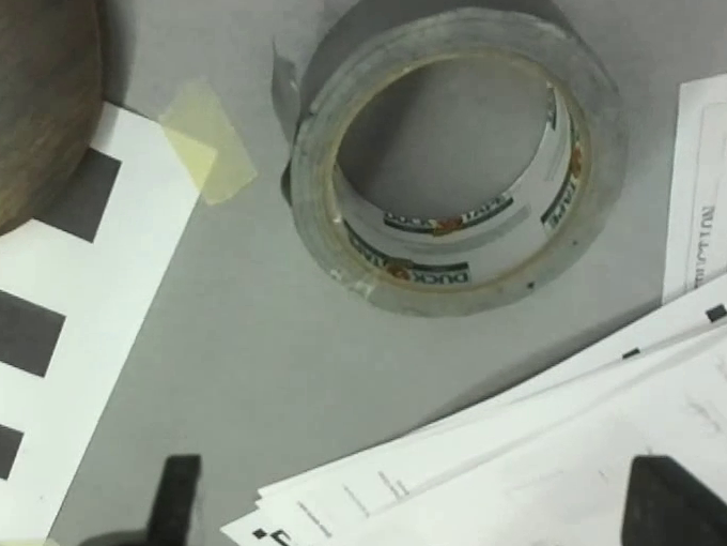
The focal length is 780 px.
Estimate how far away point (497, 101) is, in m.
0.273
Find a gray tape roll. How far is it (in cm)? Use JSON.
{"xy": [405, 259], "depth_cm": 28.0}
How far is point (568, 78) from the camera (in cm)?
21.9
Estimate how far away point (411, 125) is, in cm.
28.1
